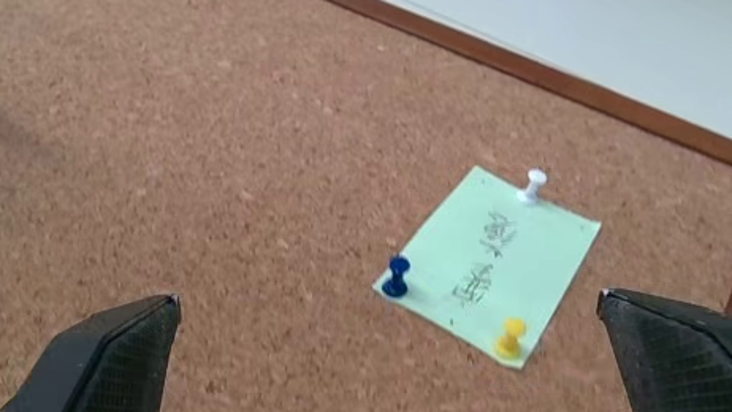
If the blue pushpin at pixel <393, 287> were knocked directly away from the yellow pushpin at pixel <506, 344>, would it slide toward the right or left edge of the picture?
left

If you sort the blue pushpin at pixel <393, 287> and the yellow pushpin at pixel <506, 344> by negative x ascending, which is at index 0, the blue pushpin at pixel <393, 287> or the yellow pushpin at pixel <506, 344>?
the yellow pushpin

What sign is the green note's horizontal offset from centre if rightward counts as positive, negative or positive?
positive

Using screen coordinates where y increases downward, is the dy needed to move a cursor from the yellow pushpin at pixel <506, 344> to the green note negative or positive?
negative

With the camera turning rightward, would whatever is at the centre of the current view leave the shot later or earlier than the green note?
earlier

